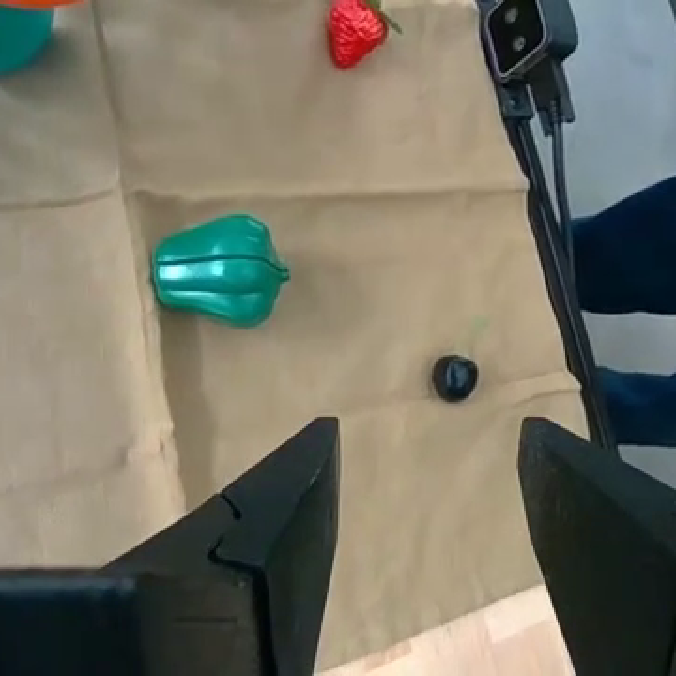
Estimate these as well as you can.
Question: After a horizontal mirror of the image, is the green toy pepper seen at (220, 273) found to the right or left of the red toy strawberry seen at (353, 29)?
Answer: right

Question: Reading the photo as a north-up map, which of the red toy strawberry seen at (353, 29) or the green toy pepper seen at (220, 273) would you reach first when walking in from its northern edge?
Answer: the red toy strawberry

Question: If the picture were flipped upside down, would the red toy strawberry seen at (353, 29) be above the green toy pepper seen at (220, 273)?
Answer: no

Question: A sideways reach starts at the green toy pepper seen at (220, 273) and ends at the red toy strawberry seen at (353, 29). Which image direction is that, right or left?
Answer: right

